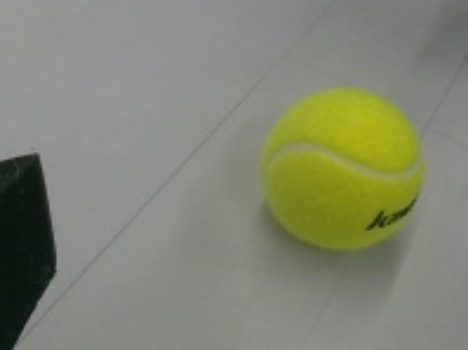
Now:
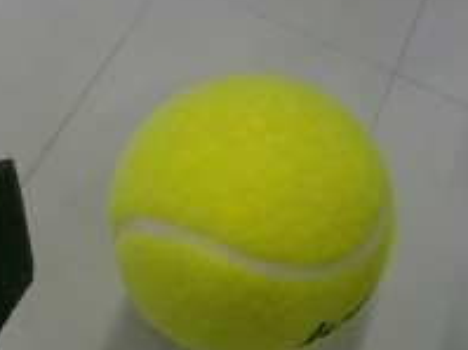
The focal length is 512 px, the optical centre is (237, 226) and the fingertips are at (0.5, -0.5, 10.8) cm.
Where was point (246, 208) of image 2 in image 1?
[351, 136]
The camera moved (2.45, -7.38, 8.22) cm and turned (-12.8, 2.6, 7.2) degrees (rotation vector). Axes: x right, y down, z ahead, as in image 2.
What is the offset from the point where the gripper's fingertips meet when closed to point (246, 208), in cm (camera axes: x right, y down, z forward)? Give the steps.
In image 1: (351, 136)
Lens distortion: small
Without the rotation = (351, 136) rotated by (12.8, -2.6, -7.2) degrees = (314, -1)
Disparity in y = -1 − 208 = -209 px
Pixels from centre = -1 − 226 = -227 px
Depth = (focal length × move down − pixels from centre × move ahead) ÷ disparity = (512 × (-7.38) − (-227) × 8.22) ÷ (-209) = (-3778.56 − (-1865.94)) ÷ (-209) = -1912.62 ÷ (-209) = 9.2 cm
Right of the camera = (x − centre x) × depth ÷ focal length = (246 − 237) × 9.2 ÷ 512 = 0.2 cm
Down from the camera = (y − centre y) × depth ÷ focal length = (208 − 226) × 9.2 ÷ 512 = -0.3 cm
Offset = (right, down, depth) − fingertips = (0.2, -0.3, 9.2) − (0.5, -0.5, 10.8) = (-0.3, 0.2, -1.6) cm
Between the fingers? yes
